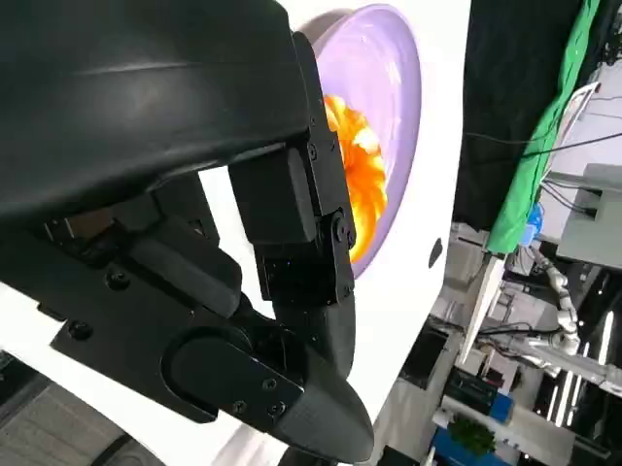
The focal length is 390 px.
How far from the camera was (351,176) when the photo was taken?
26.5 cm

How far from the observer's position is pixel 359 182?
269 millimetres

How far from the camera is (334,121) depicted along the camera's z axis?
0.766 ft
